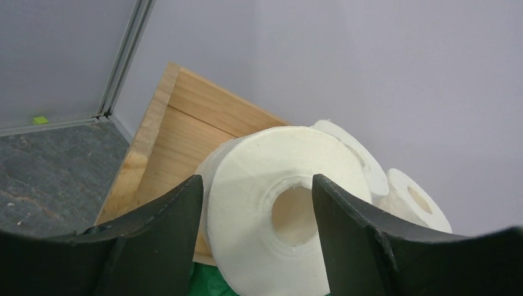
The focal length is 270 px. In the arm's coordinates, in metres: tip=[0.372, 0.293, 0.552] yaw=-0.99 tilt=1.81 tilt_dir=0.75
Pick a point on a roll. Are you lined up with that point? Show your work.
Roll: pixel (258, 171)
Where the gripper would land, going straight down: (258, 179)
Error right in the picture ~ -0.001 m
Error up in the picture ~ 0.003 m
Picture right, in the arm's axes = (cos(yaw), sin(yaw)) = (cos(-0.99), sin(-0.99)) = (0.549, -0.836)
Picture up, in the arm's axes = (-sin(yaw), cos(yaw)) = (0.836, 0.549)
Move = error right * picture right + error up * picture up = -0.001 * (0.549, -0.836) + 0.003 * (0.836, 0.549) = (0.002, 0.002) m
Goal = tip + move = (0.372, 0.293) + (0.002, 0.002) = (0.374, 0.295) m
Distance to move = sqrt(0.002**2 + 0.002**2) = 0.003 m
Lined up (within 0.02 m)? 0.003 < 0.02, so yes
